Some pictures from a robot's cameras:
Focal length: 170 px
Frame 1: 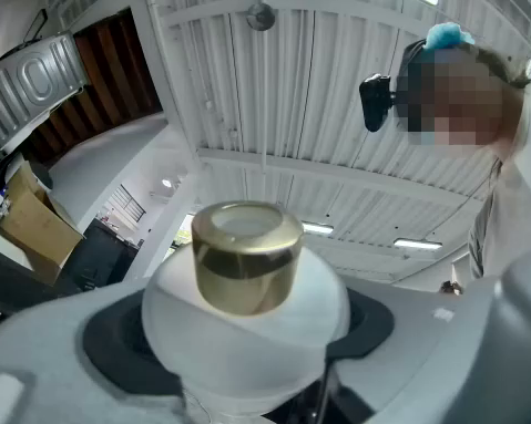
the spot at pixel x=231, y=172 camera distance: 2.64 m
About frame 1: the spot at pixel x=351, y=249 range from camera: 3.70 m
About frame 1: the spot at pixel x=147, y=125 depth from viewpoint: 1.70 m
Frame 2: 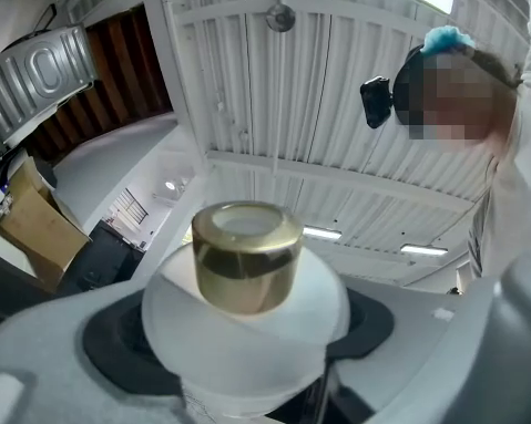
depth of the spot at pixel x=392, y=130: 1.51 m
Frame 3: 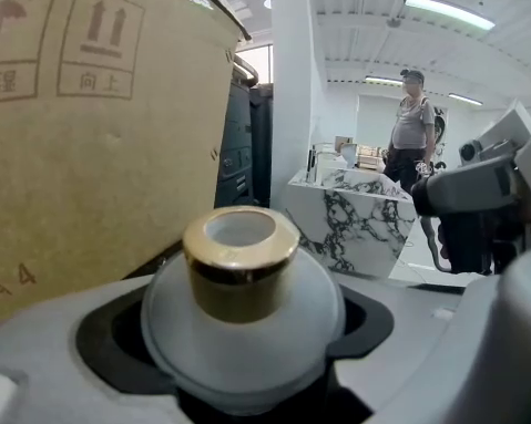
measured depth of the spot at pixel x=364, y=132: 4.87 m
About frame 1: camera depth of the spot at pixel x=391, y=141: 1.66 m
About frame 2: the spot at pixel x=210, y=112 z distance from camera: 1.77 m
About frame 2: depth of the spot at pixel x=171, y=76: 1.20 m
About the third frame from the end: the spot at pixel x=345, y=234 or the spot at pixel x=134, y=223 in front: the spot at pixel x=345, y=234
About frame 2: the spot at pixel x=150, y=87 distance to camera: 1.31 m
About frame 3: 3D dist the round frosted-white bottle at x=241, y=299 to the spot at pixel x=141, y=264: 0.14 m
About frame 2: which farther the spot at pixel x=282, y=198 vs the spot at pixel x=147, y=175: the spot at pixel x=147, y=175
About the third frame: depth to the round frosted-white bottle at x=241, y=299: 0.07 m
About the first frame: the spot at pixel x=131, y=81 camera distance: 1.21 m
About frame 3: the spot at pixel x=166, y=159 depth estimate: 0.13 m
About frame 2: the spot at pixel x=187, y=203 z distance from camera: 2.10 m
